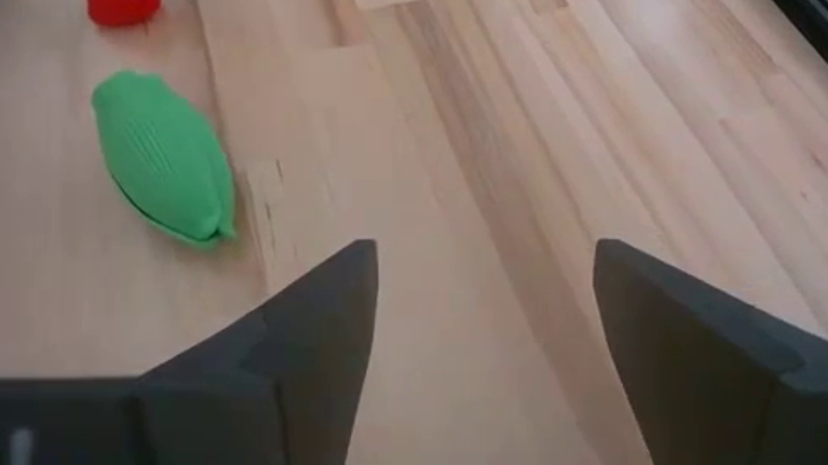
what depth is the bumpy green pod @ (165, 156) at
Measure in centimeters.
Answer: 23.8 centimeters.
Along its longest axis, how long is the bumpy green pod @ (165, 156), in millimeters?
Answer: 91 millimeters.
